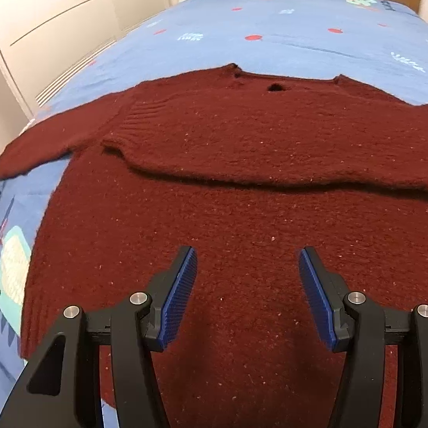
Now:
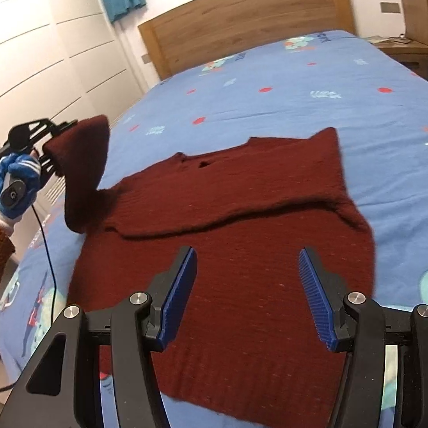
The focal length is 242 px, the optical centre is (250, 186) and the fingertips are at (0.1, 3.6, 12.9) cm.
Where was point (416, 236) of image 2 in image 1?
out of view
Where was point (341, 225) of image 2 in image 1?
out of view
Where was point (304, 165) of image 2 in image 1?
[424, 139]
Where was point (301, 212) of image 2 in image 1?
[424, 202]
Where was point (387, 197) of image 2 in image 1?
out of view
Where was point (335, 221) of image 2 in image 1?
out of view
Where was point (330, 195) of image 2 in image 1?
out of view
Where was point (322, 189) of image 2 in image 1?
out of view
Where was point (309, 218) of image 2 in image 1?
out of view
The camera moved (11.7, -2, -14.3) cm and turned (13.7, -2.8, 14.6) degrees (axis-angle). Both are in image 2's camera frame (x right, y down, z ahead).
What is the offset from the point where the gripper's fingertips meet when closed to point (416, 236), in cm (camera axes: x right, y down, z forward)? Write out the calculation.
Same point in image 1: out of view, so can't triangulate
Estimated depth ≈ 24.9 cm
Right of the camera ≈ 20.9 cm
Down from the camera ≈ 6.3 cm
From the fingertips = (right, down, depth) − fingertips = (20.9, 6.3, 24.9) − (0.1, 3.6, 12.9) = (20.8, 2.7, 12.0) cm
Between the fingers? no
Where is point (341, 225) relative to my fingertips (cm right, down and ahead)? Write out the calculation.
Same point in image 1: out of view, so can't triangulate
Estimated depth ≈ 28.5 cm
Right of the camera ≈ 11.3 cm
Down from the camera ≈ 4.9 cm
From the fingertips = (right, down, depth) − fingertips = (11.3, 4.9, 28.5) − (0.1, 3.6, 12.9) = (11.2, 1.3, 15.6) cm
Between the fingers? no
